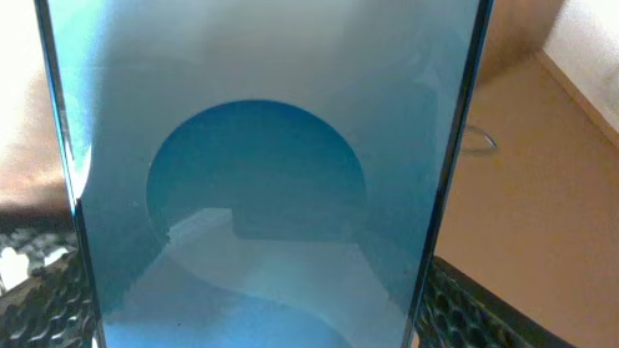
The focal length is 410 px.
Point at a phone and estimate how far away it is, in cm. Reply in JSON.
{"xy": [261, 51], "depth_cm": 6.9}
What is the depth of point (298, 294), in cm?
8.8
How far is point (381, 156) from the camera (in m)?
0.08
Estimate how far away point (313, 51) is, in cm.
6.9
